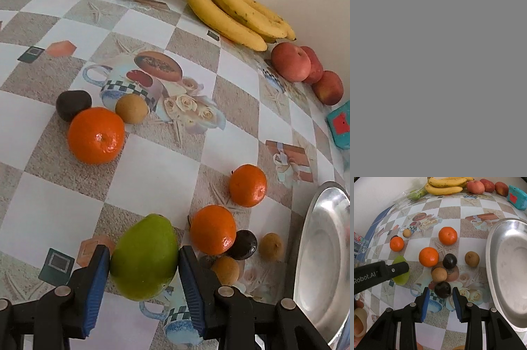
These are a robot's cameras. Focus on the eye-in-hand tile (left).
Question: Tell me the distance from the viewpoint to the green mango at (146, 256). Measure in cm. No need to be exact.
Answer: 10 cm

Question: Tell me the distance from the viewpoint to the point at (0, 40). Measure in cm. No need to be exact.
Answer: 14 cm

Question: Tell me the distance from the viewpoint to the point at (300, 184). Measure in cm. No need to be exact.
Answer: 25 cm

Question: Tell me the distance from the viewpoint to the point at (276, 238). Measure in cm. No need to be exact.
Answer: 18 cm

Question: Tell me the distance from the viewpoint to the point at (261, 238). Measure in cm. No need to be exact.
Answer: 20 cm

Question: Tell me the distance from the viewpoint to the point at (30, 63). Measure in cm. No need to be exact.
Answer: 15 cm

